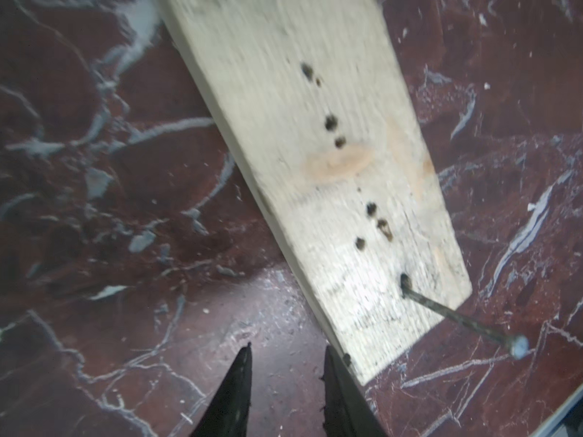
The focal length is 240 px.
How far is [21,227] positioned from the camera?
106 millimetres

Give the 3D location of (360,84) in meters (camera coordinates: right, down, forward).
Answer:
(0.029, -0.053, 0.104)

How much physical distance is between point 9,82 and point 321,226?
0.467 ft

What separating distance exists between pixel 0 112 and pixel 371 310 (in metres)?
0.181

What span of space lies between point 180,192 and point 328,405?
4.22 inches

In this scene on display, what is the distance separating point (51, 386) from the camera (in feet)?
0.379

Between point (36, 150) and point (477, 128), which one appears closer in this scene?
point (36, 150)

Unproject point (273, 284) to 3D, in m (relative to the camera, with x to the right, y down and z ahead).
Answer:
(-0.011, 0.036, 0.144)

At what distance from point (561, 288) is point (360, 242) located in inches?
9.71

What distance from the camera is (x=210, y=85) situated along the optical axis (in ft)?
0.287

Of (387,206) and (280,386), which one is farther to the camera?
(280,386)

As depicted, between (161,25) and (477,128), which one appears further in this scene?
(477,128)

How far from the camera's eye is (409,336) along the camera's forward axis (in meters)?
0.127

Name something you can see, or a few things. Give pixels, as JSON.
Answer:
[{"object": "nail", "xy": [460, 318]}]

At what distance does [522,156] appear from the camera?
0.195 meters

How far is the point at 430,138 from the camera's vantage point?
0.167m

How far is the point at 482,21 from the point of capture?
0.170m

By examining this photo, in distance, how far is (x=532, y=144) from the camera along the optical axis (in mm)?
197
